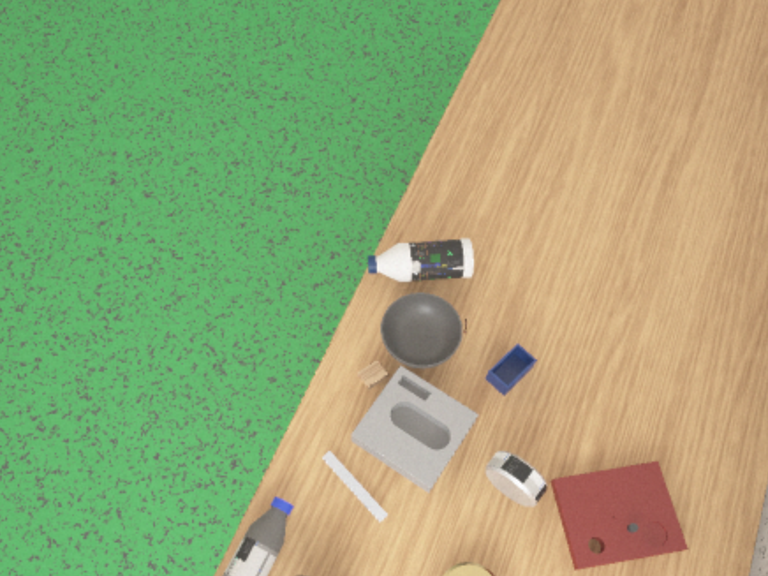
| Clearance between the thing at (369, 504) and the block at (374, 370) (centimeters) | 11 cm |
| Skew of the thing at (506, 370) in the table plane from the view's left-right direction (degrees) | 44° |
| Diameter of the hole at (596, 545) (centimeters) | 2 cm |
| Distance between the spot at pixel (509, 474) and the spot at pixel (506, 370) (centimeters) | 20 cm |
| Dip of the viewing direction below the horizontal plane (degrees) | 62° |
